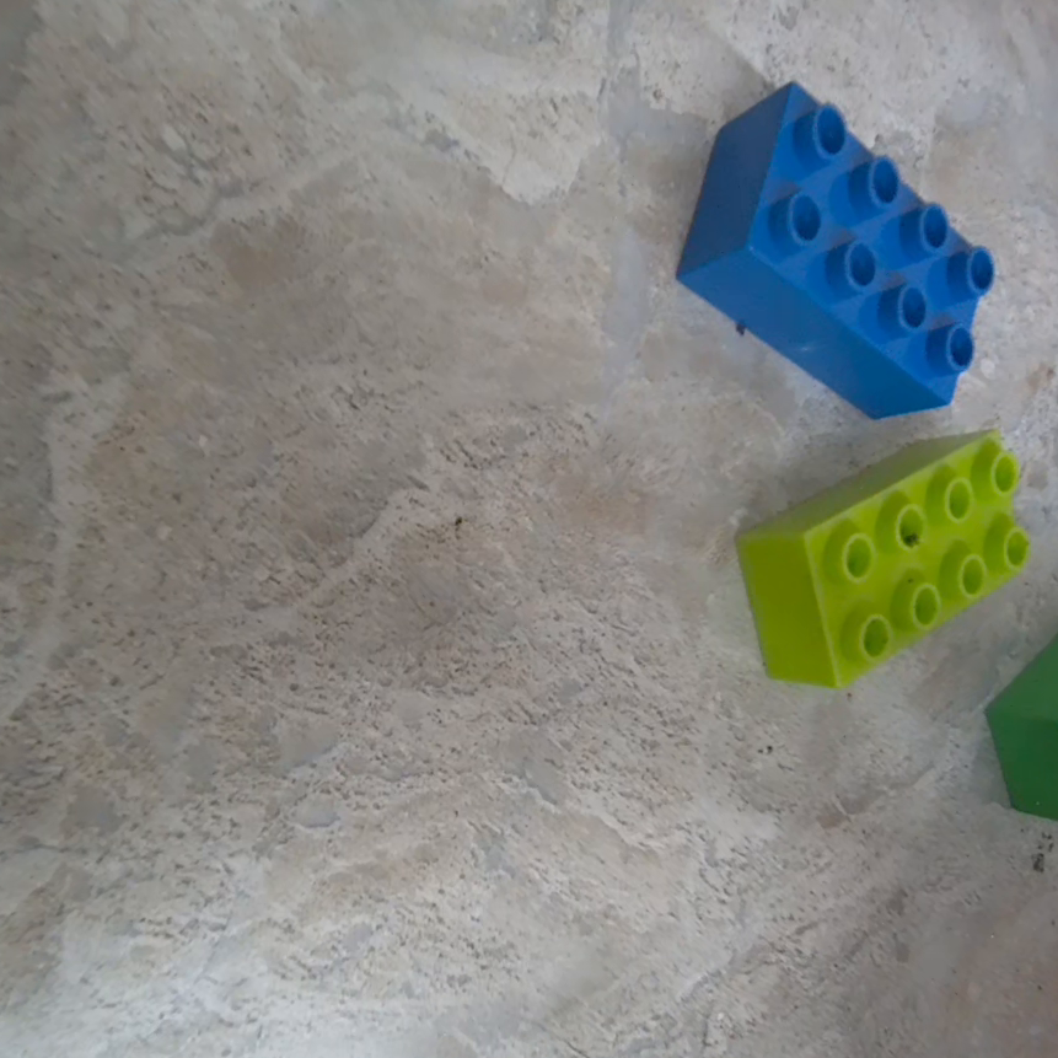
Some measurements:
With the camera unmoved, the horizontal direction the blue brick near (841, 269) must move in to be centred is left.
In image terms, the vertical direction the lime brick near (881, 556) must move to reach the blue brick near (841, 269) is up.
